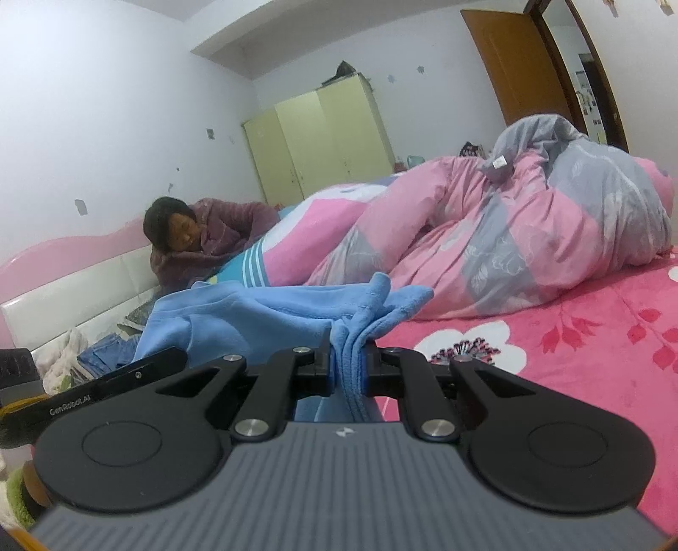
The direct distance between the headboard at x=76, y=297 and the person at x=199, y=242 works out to 58.9 cm.
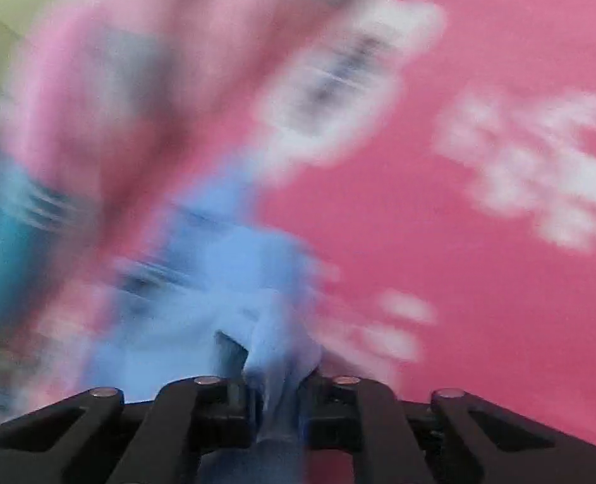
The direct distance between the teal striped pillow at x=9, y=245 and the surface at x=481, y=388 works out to 85.4 cm.
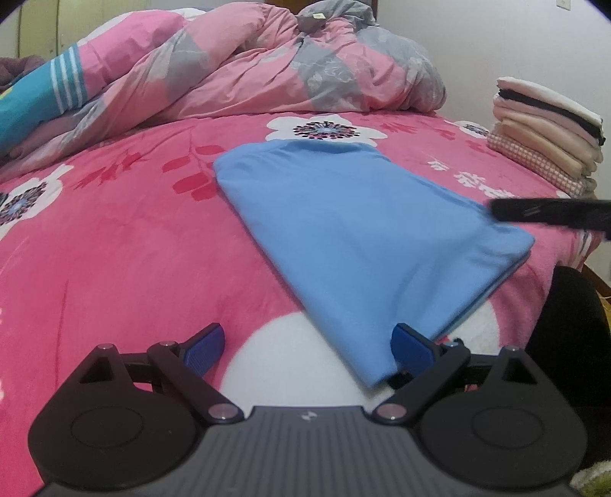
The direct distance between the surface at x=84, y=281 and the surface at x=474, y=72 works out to 201.7 cm.
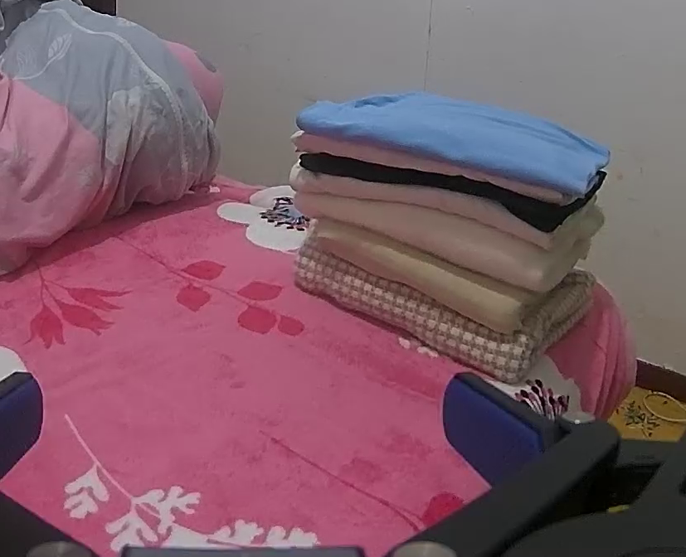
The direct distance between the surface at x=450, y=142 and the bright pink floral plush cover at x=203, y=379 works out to 31.6 cm.
